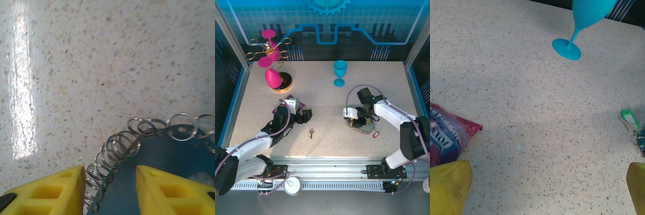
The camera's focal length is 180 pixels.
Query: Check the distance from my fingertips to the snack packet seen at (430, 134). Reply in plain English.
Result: From the fingertips, the distance to the snack packet seen at (430, 134) comes to 14.3 cm.
